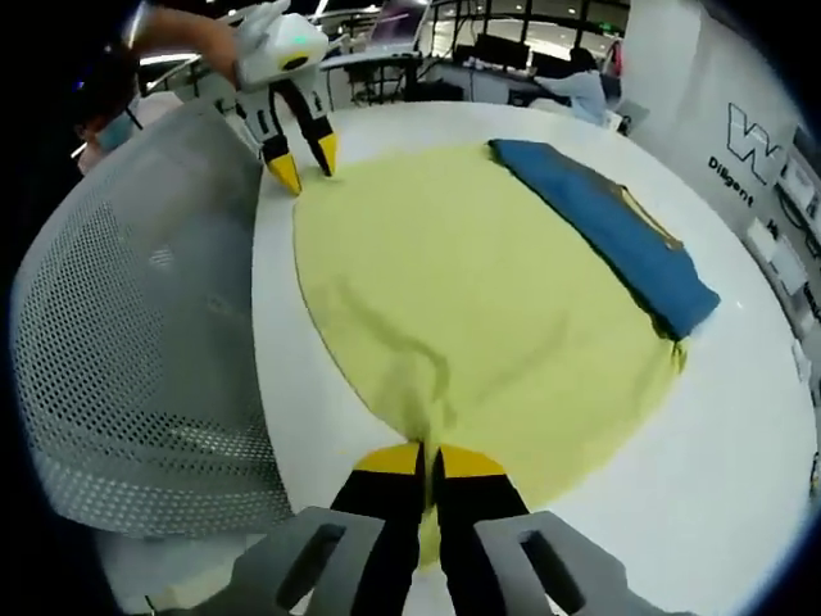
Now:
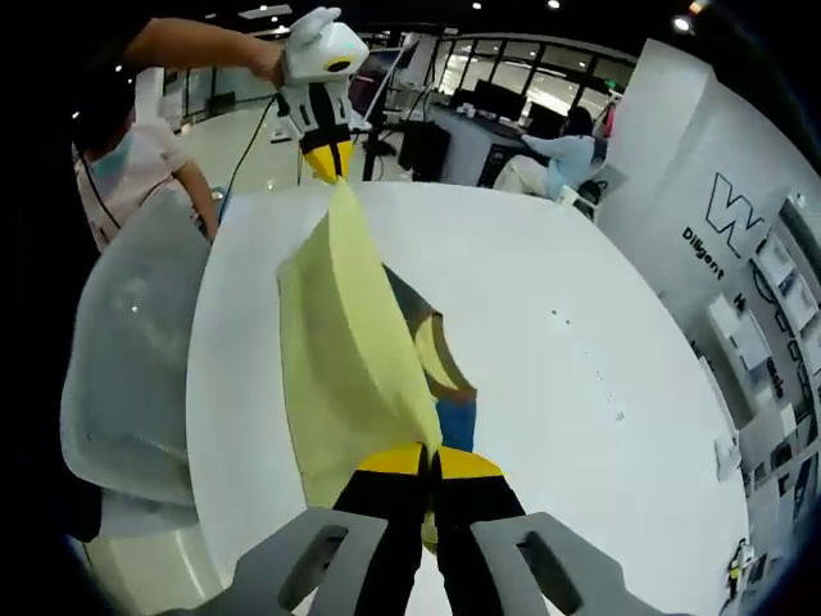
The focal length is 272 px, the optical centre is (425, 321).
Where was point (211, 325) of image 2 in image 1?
[289, 217]
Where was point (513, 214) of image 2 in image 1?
[578, 130]
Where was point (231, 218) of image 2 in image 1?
hidden
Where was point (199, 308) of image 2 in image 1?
[265, 208]
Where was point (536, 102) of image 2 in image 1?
[537, 50]
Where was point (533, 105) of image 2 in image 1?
[534, 55]
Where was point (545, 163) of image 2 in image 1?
[567, 103]
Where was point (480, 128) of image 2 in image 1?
[493, 77]
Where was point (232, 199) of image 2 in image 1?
hidden
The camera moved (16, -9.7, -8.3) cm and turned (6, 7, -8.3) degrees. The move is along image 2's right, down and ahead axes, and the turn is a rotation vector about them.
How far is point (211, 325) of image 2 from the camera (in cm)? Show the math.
Match in image 1: (289, 217)
Lens distortion: too large to triangulate
Depth ≈ 28.9 cm
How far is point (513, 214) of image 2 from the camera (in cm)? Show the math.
Match in image 1: (578, 130)
Lens distortion: too large to triangulate
Depth ≈ 68.1 cm
